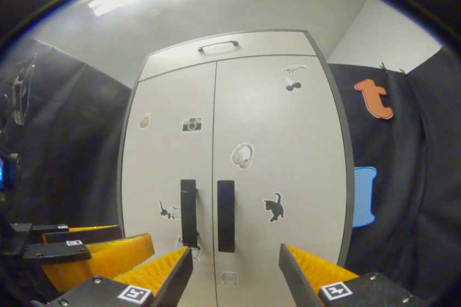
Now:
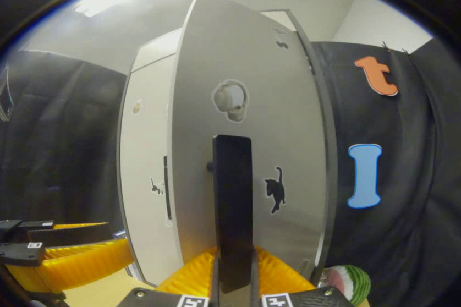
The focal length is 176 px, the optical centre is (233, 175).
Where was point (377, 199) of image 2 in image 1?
[371, 218]
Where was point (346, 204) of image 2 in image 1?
hidden
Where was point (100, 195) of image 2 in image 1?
[90, 210]
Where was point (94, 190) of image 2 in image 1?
[83, 204]
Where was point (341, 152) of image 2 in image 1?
hidden
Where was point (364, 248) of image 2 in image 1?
[359, 263]
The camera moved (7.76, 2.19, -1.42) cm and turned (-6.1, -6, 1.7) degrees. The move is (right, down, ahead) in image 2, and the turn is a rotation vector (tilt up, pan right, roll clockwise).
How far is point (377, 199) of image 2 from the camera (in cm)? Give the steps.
Same point in image 1: (371, 218)
Lens distortion: too large to triangulate
Depth ≈ 54.8 cm
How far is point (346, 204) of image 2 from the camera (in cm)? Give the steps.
Same point in image 1: hidden, so can't triangulate
Depth ≈ 61.9 cm
